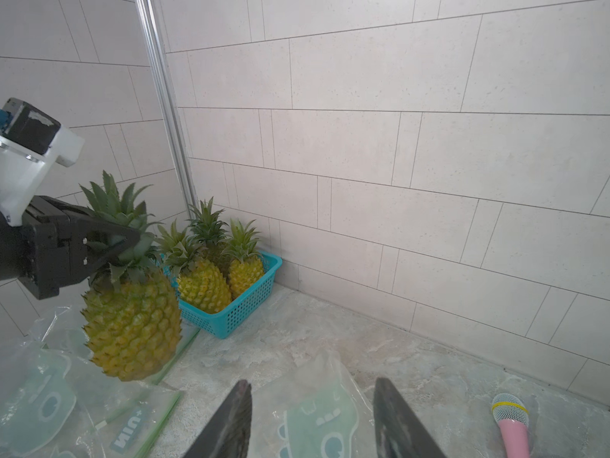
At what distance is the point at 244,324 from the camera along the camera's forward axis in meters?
0.668

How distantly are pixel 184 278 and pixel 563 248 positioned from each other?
73.7cm

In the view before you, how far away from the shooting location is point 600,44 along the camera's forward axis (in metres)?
0.327

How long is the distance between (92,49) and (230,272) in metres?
0.556

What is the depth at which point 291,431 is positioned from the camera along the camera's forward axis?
443 millimetres

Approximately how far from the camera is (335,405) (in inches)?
18.84

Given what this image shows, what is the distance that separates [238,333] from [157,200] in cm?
44.6

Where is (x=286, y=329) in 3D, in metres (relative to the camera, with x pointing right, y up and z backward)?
(-0.046, -0.239, -0.646)

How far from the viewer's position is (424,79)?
431 millimetres

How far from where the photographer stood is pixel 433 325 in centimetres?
59.6

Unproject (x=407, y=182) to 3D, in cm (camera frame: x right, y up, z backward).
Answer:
(20.2, 8.4, -50.4)

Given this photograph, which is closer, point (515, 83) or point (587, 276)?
point (515, 83)

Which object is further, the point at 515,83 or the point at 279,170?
the point at 279,170

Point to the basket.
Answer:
(250, 305)

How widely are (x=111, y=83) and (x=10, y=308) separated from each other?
20.64 inches

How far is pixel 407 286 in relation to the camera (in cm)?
59.1

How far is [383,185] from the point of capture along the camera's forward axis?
1.743 feet

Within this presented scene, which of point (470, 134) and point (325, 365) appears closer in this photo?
point (470, 134)
